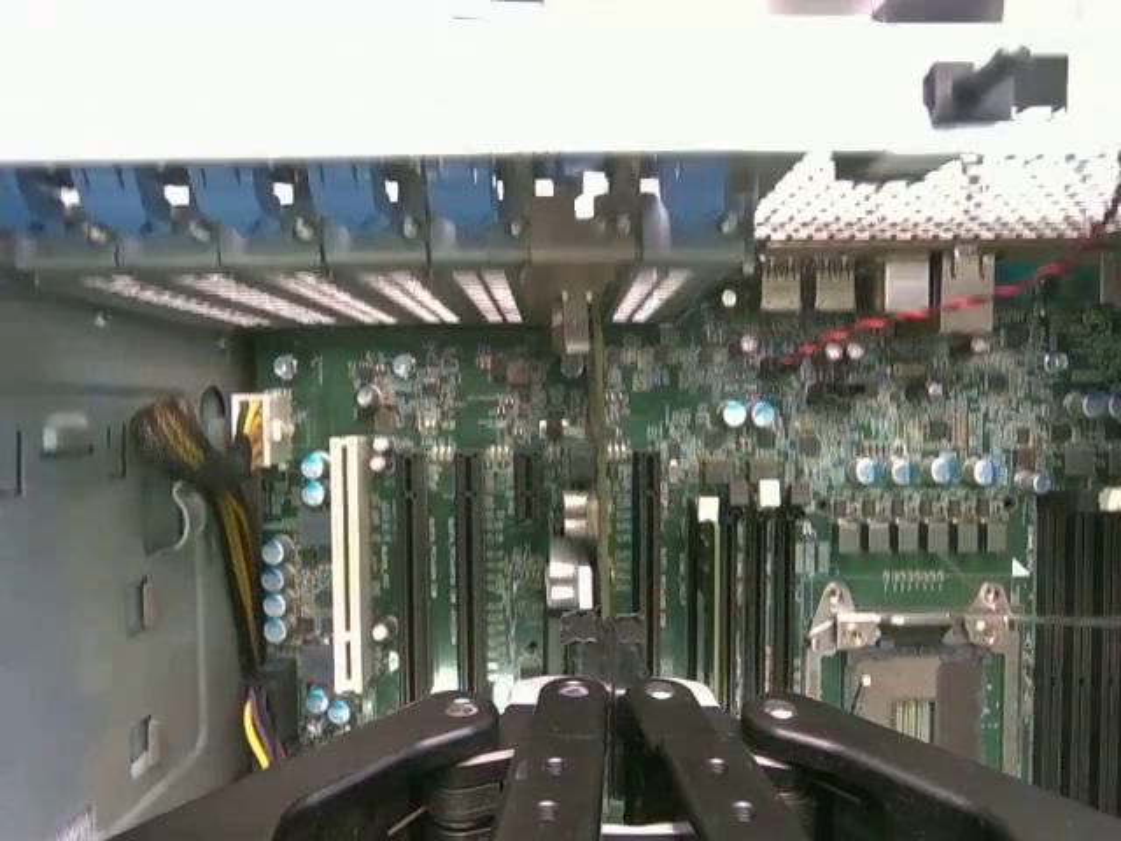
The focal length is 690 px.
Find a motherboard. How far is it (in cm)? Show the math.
Pixel: (815, 500)
Edges: (263, 515), (1102, 515)
Span in pixels = 1102 − 263 = 839 px
True span ≈ 29.5 cm
Distance from the camera = focal length × true span / span in pixels = 690 × 29.5 / 839 = 24.3 cm
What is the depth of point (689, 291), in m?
0.17
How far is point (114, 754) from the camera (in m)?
0.17
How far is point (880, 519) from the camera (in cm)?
24.1
